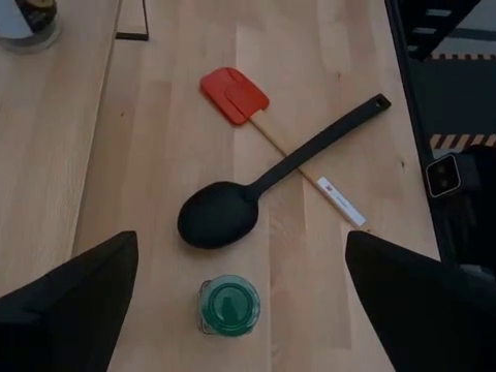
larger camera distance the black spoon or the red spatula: red spatula
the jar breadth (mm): 47
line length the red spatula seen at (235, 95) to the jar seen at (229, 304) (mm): 288
